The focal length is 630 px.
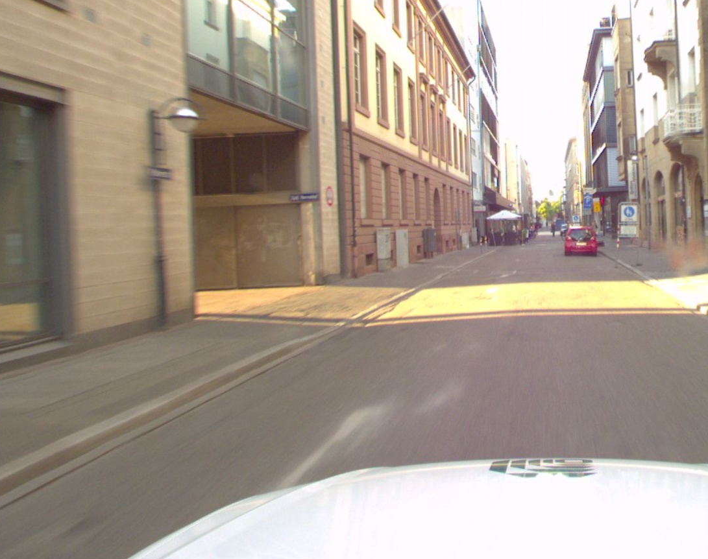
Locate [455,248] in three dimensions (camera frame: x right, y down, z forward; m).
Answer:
(6.57, -1.89, 39.98)

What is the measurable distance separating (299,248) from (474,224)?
33131 millimetres

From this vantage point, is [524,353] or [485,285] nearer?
[524,353]

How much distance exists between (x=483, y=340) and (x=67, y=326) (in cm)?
539

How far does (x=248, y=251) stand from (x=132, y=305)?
827cm

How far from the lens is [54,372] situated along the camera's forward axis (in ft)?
28.0

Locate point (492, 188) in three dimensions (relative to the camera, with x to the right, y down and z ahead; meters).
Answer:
(14.41, -9.23, 63.88)

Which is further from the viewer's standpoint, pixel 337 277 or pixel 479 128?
pixel 479 128

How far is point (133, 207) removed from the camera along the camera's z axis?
1074cm

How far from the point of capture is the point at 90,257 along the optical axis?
32.6 feet

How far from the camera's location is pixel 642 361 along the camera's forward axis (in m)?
6.50

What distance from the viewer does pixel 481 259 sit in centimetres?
3095

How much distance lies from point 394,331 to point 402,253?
15.5 m

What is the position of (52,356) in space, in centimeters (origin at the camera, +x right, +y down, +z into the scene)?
(-351, 90, 928)

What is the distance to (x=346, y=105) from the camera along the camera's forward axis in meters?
20.3

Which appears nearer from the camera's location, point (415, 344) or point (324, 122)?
point (415, 344)

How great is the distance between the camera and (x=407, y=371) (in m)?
7.30

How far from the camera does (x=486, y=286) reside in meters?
16.5

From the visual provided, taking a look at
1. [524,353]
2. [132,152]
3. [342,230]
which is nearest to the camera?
[524,353]

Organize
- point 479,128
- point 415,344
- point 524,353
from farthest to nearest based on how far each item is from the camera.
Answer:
point 479,128 → point 415,344 → point 524,353

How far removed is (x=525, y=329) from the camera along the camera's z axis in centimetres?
909

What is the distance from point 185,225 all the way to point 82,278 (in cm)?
248

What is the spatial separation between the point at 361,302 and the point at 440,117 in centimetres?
2552
